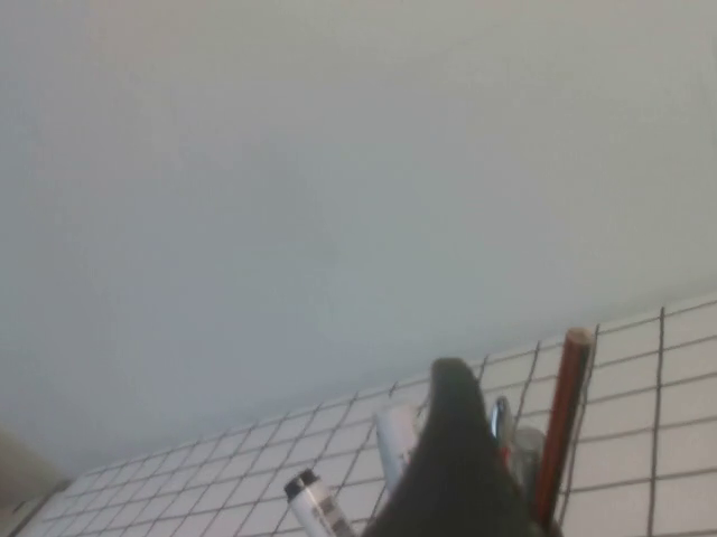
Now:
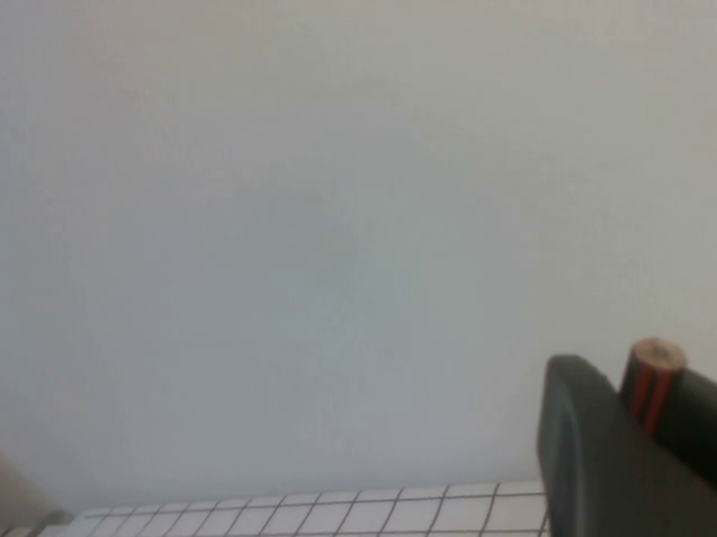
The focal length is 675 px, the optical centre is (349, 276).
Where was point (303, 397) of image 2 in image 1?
[257, 318]
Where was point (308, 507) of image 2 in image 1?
[278, 426]
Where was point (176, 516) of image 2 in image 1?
[163, 457]
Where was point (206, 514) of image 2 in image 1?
[189, 449]
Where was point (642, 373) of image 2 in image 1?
on the gripper
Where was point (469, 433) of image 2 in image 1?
[409, 329]
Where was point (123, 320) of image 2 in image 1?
[87, 268]
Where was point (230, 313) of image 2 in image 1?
[179, 245]
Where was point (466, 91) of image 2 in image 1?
out of view
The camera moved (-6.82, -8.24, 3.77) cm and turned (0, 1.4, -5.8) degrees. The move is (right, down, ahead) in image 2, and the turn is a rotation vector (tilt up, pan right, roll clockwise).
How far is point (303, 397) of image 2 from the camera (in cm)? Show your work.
In image 1: (257, 318)
Lens distortion: small
With the camera's turn undone = (257, 318) rotated by (0, -1.4, 5.8) degrees = (236, 308)
Shift in y = 308 - 397 = -89 px
Pixels from centre = 308 - 276 = 32 px
Depth = (focal length * move down - pixels from centre * move ahead) / shift = (675 * (-8.24) - 32 * 3.77) / (-89) = (-5562 - 120.64) / (-89) = -5682.64 / (-89) = 63.8 cm
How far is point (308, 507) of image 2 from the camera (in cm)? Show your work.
In image 1: (278, 426)
Lens distortion: small
With the camera's turn undone = (278, 426) rotated by (0, -1.4, 5.8) degrees = (246, 418)
Shift in y = 418 - 507 = -89 px
Pixels from centre = 418 - 276 = 142 px
Depth = (focal length * move down - pixels from centre * move ahead) / shift = (675 * (-8.24) - 142 * 3.77) / (-89) = (-5562 - 535.34) / (-89) = -6097.34 / (-89) = 68.5 cm
